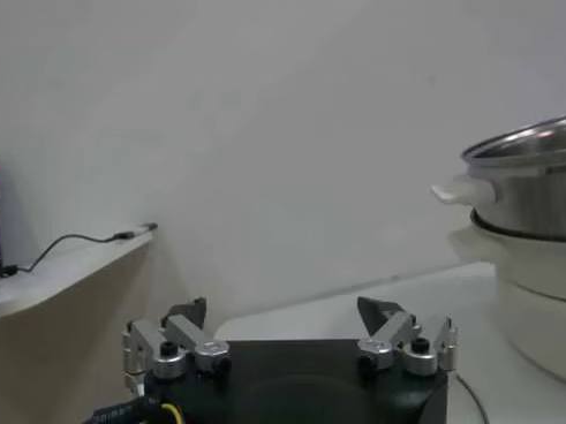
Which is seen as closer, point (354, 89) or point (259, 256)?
point (354, 89)

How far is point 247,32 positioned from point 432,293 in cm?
52.7

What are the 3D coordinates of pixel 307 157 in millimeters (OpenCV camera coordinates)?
(42, -97, 676)

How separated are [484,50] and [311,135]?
0.991ft

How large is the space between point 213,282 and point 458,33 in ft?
1.981

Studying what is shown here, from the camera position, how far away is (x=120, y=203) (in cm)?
72.7

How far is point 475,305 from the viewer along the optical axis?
1.744 feet

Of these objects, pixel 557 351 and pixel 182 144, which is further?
pixel 182 144

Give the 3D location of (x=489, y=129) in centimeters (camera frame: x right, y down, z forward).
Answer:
(33.8, -13.5, 63.8)

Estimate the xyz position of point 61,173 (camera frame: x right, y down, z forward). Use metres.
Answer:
(-0.442, -0.077, 0.730)

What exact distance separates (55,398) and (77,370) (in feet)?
0.322

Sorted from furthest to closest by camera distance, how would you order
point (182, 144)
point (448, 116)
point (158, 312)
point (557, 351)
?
point (158, 312) > point (182, 144) > point (448, 116) > point (557, 351)

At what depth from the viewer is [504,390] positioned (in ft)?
1.208

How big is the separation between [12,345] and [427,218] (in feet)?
3.007

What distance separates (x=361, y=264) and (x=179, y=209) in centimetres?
35.7

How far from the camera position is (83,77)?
69.3 centimetres

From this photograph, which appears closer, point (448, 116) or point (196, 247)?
point (448, 116)

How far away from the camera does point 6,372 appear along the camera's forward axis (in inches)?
32.40

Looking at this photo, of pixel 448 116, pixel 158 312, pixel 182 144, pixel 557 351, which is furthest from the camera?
pixel 158 312

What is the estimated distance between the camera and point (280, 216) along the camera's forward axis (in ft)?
2.293

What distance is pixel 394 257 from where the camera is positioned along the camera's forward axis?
0.692 m

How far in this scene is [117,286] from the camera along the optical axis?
75.7cm

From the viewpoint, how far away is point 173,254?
28.86 inches
